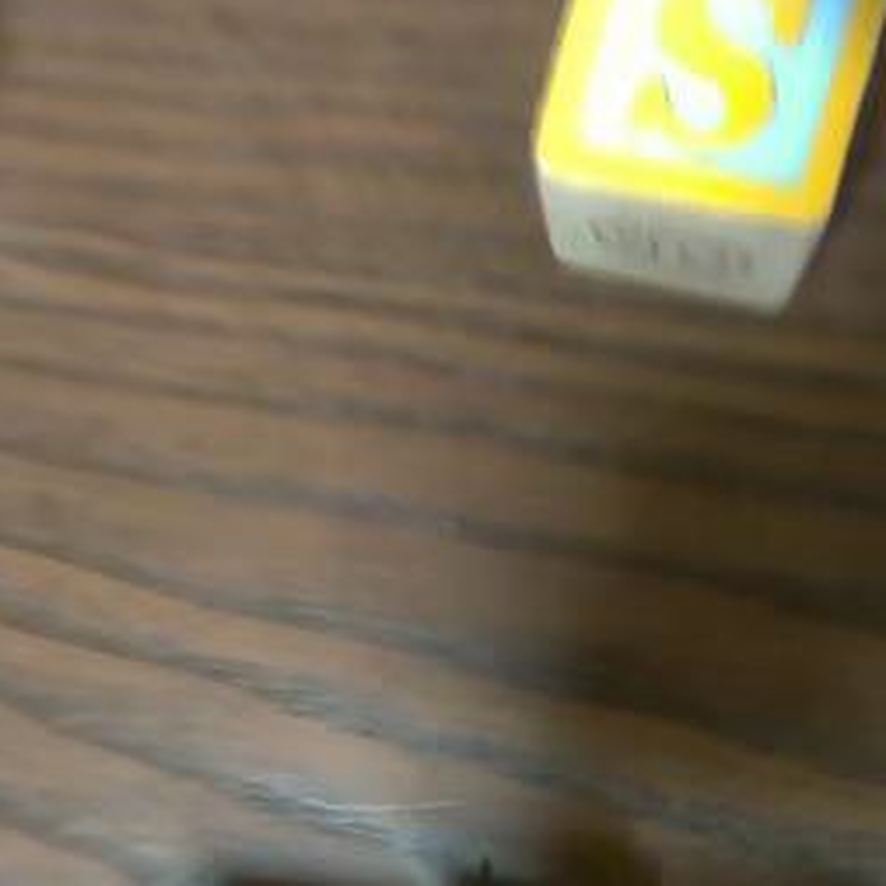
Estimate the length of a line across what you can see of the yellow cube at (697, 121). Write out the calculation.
Actual size ≈ 3.0 cm
Edge pixels: (546, 88), (847, 154)
Apparent size = √((847 - 546)² + (154 - 88)²) = 308 px
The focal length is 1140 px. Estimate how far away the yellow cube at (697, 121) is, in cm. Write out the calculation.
Depth = focal length × actual size / apparent size = 1140 × 3.0 / 308 = 11.1 cm
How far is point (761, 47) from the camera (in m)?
0.110
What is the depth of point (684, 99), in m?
0.112
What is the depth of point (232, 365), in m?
0.151
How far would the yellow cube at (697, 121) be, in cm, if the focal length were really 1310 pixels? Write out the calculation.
Depth = focal length × actual size / apparent size = 1310 × 3.0 / 308 = 12.8 cm
